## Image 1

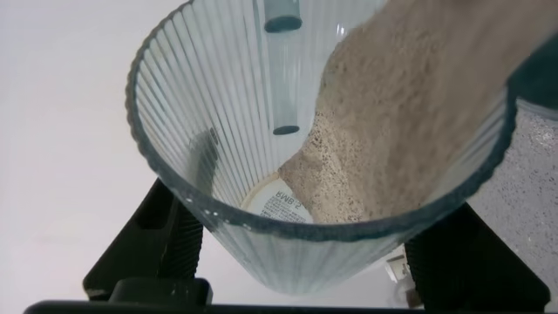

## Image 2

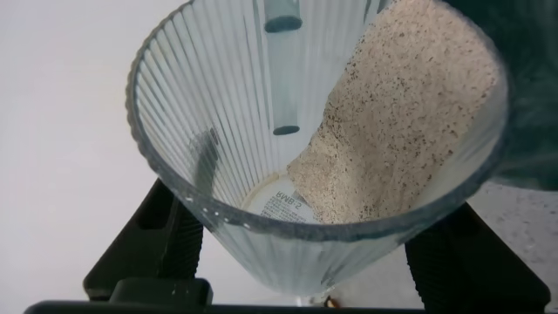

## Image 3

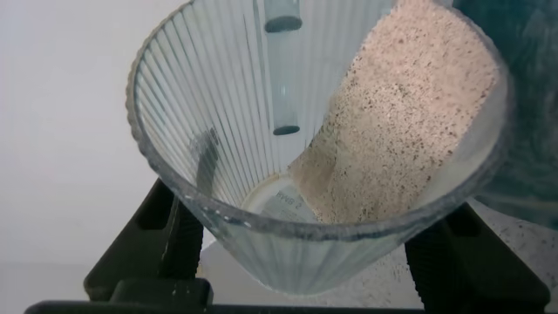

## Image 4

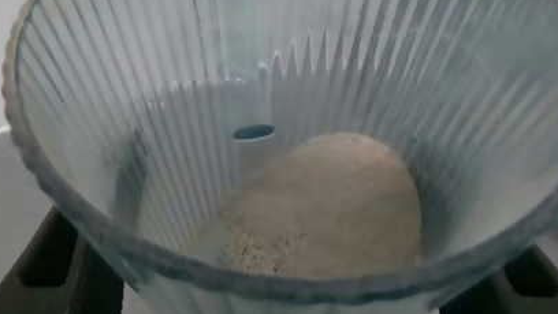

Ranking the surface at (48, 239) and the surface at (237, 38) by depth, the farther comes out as the surface at (237, 38).
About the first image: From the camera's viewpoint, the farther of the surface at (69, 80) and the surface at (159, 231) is the surface at (69, 80).
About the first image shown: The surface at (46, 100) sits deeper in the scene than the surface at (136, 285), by 22.2 centimeters.
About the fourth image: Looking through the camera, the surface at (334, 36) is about 13.4 centimeters away.
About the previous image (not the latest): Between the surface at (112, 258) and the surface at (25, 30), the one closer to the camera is the surface at (112, 258).
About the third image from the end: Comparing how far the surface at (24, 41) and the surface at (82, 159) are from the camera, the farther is the surface at (82, 159).
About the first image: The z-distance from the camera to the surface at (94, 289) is 6.4 centimeters.
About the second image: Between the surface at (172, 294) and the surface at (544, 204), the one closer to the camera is the surface at (172, 294).
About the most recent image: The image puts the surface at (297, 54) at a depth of 14.0 centimeters.
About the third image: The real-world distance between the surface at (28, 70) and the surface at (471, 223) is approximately 42.4 centimeters.
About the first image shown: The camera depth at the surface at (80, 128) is 30.0 centimeters.
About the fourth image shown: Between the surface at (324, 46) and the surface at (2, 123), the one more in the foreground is the surface at (324, 46).
